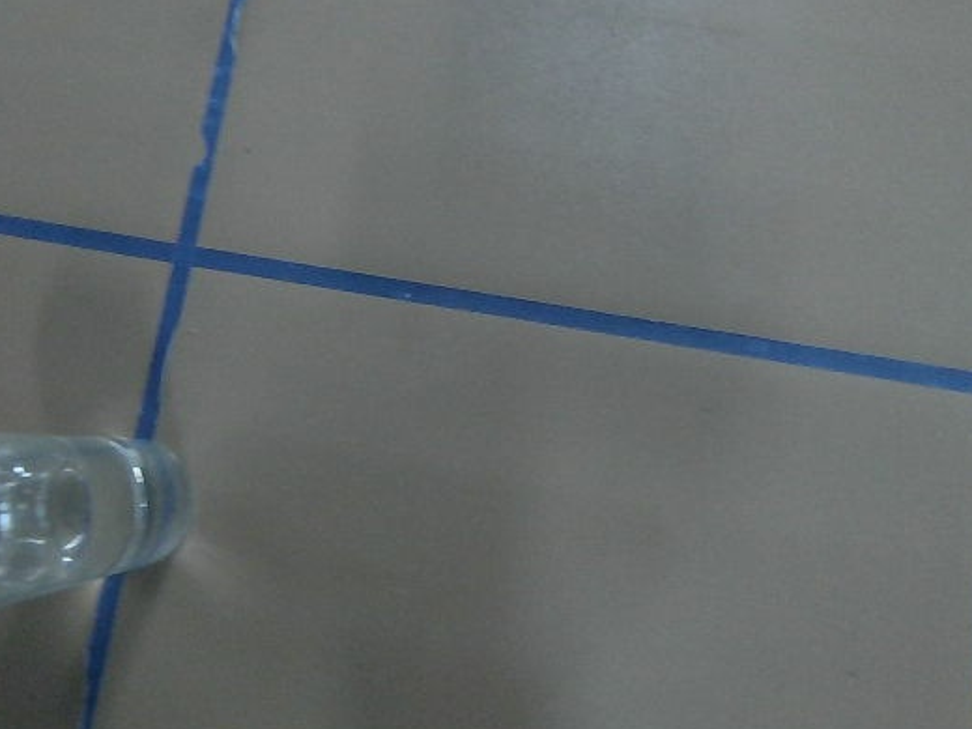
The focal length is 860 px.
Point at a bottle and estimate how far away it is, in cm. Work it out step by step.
Position in the image: (2, 518)
Edges: (39, 436), (39, 595)
Apparent size = 595 − 436 = 159 px
Real size ≈ 5.6 cm
Distance from the camera = focal length × real size ÷ apparent size = 860 × 5.6 ÷ 159 = 30.3 cm
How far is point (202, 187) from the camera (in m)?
0.434
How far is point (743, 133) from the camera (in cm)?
42.4
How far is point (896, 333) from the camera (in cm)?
40.8
